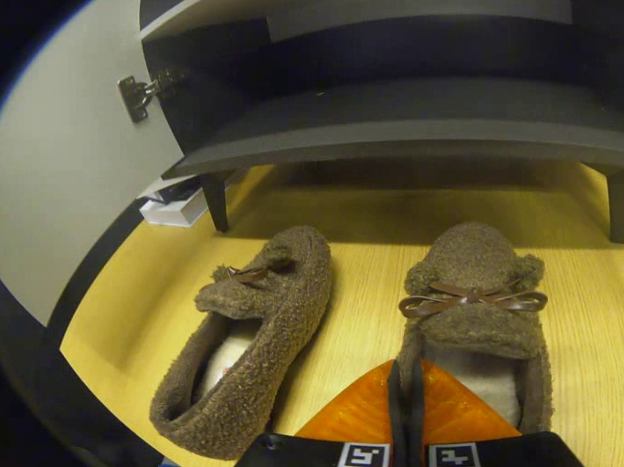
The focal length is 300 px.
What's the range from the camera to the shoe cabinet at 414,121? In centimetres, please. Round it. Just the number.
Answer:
19
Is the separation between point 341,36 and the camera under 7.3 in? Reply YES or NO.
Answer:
NO
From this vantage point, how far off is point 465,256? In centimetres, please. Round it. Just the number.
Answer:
16
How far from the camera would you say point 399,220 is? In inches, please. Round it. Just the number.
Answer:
12
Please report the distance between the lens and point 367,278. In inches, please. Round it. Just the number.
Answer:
10
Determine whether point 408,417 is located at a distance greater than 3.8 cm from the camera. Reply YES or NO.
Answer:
YES
